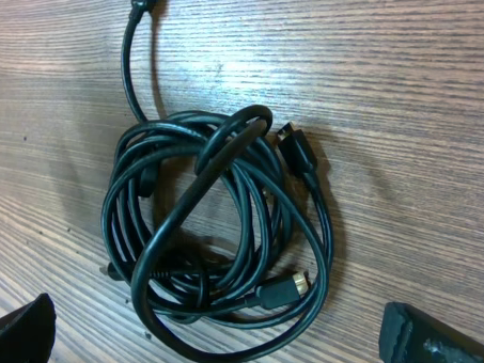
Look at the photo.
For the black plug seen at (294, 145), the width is 1.4 centimeters.
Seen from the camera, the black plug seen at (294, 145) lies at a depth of 17.0 centimeters.
